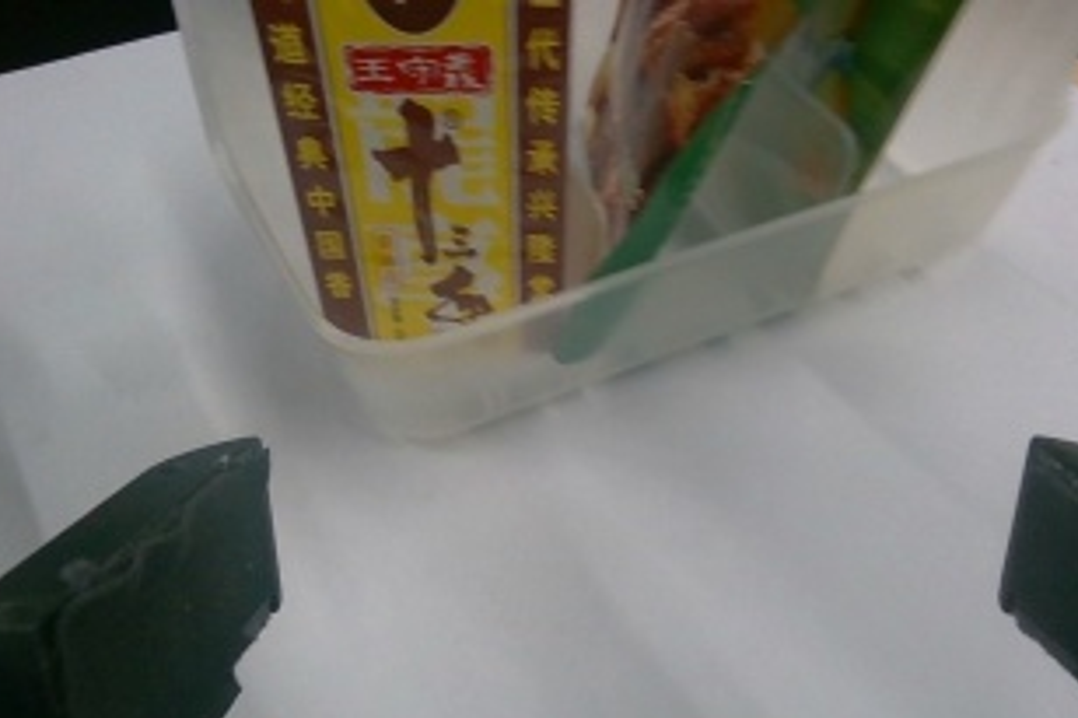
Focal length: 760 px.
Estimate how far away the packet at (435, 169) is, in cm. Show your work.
Actual span ≈ 5.7 cm
Edge pixels: (292, 169), (565, 169)
Span in the image = 565 - 292 = 273 px
Distance from the camera = focal length * actual span / span in the image = 760 * 5.7 / 273 = 15.9 cm
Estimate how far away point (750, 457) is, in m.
0.21
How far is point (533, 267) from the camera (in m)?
0.18
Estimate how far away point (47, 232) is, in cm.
26.9
